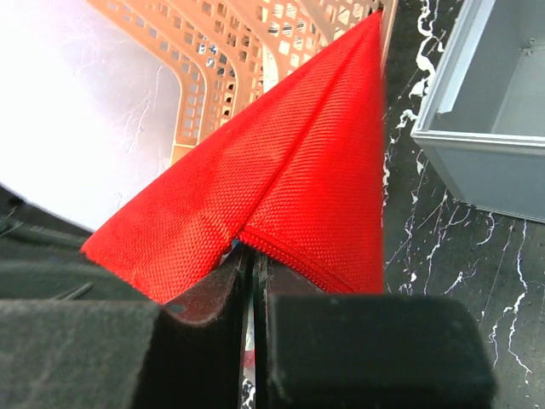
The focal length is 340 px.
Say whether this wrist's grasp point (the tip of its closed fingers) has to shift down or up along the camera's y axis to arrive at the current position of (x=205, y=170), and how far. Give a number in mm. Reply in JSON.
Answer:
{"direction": "up", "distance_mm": 30}

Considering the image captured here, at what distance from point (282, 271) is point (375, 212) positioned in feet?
0.165

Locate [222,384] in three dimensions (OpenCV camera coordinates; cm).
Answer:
(-1.0, 3.6, 6.8)

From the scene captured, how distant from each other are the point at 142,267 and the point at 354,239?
77mm

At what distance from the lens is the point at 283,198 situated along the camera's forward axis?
10.9cm

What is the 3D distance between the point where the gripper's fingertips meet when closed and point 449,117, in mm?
149

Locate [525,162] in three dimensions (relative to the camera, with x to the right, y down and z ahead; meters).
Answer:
(0.131, -0.024, 0.172)

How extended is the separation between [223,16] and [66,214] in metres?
0.397

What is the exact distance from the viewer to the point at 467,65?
204mm

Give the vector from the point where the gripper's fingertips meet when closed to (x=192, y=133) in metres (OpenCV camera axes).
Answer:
(-0.133, -0.146, 0.435)

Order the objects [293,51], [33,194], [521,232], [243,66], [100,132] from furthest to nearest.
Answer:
1. [100,132]
2. [33,194]
3. [243,66]
4. [293,51]
5. [521,232]

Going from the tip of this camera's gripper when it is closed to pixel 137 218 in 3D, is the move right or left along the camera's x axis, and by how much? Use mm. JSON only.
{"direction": "left", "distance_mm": 43}

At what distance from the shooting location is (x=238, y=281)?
0.316ft

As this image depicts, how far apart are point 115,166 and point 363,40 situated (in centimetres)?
54.9

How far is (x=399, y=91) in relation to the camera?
1.235 ft

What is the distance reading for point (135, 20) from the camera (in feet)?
1.620

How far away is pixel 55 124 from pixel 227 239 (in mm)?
531

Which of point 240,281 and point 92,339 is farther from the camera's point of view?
point 240,281

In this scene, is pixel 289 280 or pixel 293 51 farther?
pixel 293 51

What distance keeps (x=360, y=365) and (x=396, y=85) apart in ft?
1.328

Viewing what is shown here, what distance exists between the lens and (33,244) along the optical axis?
0.136 m

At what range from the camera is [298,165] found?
0.113 m

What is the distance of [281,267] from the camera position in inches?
4.11

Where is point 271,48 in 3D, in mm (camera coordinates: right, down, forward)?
(-2, -180, 377)

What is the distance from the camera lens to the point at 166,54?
53.4 cm

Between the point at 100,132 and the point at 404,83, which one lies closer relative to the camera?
the point at 404,83

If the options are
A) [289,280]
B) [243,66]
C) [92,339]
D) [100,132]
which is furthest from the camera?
[100,132]
